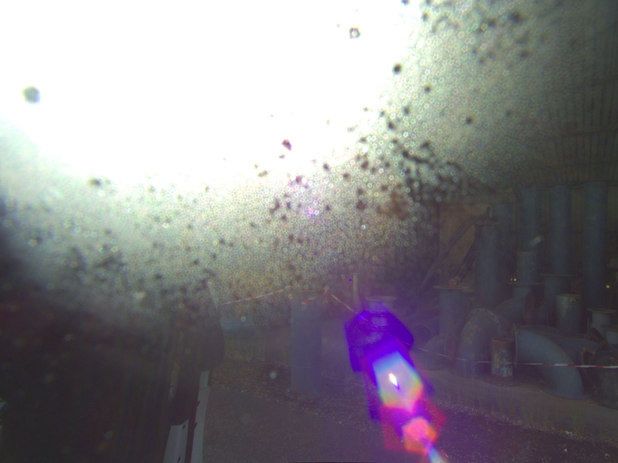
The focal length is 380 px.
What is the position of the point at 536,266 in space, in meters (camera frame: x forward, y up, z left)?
(5.94, -0.55, -3.71)

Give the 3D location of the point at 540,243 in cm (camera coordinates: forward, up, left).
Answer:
(631, -20, -401)

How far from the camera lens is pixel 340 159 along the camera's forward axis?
1454 cm

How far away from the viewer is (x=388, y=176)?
16.2 meters

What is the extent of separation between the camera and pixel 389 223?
1961 cm

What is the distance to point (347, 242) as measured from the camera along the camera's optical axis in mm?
19369

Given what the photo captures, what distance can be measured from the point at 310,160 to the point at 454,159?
211 inches

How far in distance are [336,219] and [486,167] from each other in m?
9.40

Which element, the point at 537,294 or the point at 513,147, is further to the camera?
the point at 513,147

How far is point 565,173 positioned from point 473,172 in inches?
130

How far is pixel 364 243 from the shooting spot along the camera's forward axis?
20.4 meters

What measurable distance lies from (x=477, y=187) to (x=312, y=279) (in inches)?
449

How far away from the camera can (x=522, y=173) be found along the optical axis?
1420 cm

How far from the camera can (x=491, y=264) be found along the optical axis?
5.91 meters

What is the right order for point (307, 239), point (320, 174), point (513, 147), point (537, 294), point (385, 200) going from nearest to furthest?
point (537, 294), point (513, 147), point (320, 174), point (307, 239), point (385, 200)

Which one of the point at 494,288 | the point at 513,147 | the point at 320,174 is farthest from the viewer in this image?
the point at 320,174

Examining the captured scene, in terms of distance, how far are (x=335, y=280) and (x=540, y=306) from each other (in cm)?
454

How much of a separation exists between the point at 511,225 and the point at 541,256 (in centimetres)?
70

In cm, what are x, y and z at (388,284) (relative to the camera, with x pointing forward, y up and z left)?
(993, -135, -213)

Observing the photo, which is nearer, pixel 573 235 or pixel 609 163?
pixel 573 235

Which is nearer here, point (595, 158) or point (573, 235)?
point (573, 235)

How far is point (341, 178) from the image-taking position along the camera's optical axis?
17.2 m

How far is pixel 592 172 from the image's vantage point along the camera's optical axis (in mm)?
13362
